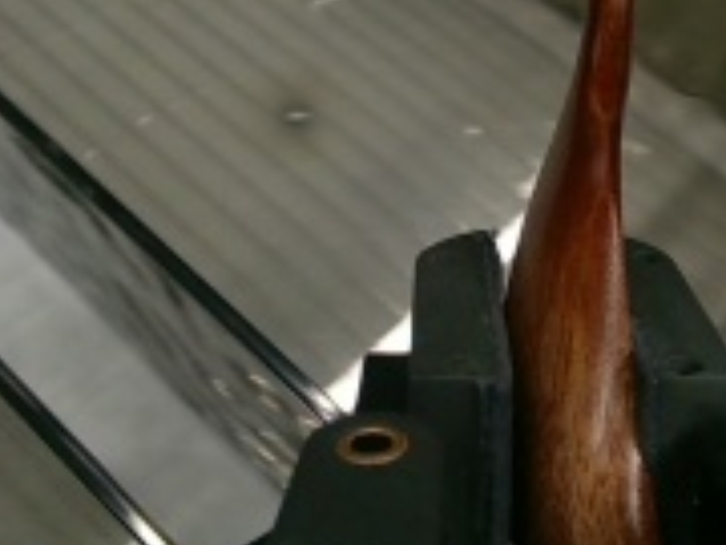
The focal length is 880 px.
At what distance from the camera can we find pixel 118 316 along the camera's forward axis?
0.215 m

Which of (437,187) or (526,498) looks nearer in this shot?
(526,498)

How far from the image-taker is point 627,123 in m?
0.249

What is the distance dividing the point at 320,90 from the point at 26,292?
96 mm

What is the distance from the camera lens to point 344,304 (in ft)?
0.723

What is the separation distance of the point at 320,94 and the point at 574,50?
80 millimetres

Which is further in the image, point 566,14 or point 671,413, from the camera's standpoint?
point 566,14

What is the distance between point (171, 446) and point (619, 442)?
143 millimetres

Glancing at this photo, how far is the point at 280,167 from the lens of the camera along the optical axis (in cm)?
24.1

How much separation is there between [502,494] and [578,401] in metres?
0.011

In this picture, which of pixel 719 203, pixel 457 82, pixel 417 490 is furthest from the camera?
pixel 457 82

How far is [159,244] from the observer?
141 mm

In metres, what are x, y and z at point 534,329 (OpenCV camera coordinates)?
(0.017, 0.005, 0.084)

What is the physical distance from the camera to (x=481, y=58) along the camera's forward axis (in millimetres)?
263

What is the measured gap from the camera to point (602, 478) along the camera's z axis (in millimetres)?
76

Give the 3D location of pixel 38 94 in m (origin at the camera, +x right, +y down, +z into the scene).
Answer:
(-0.089, -0.050, 0.254)

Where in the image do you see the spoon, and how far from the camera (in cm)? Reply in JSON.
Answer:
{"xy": [590, 171], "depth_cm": 8.7}

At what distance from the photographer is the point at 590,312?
3.23 inches
